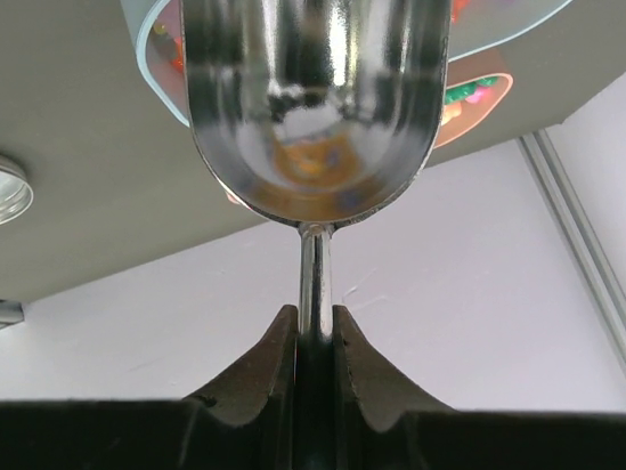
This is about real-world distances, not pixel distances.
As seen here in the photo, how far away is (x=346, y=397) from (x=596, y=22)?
39.0 centimetres

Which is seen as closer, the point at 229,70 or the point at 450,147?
the point at 229,70

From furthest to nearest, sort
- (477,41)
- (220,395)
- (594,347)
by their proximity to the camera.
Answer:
(594,347)
(477,41)
(220,395)

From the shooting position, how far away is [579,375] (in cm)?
58.5

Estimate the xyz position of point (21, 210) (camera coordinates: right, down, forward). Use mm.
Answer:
(-176, -15, 274)

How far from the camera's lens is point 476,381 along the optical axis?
576 mm

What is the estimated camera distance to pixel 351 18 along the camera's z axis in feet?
0.346

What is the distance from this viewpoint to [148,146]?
28.0 centimetres

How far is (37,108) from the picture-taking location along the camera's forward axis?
213 millimetres

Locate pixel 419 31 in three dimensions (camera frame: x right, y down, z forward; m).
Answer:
(0.026, -0.049, 0.109)

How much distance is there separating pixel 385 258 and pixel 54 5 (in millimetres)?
491

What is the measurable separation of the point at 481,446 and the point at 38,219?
0.356 meters

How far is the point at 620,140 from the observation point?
526 millimetres

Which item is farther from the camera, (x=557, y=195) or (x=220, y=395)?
(x=557, y=195)

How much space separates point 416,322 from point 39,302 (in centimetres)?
48.3

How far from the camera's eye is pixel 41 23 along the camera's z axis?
17.0 centimetres

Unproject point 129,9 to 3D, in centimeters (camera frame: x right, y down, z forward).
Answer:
(-5.5, -6.7, 13.7)

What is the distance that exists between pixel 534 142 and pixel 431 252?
227mm

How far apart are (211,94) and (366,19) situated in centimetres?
4.1

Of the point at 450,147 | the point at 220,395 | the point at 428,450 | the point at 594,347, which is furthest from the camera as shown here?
the point at 594,347

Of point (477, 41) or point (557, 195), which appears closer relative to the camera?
point (477, 41)

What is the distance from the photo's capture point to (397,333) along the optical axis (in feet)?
1.911

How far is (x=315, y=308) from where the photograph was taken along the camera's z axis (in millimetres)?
107
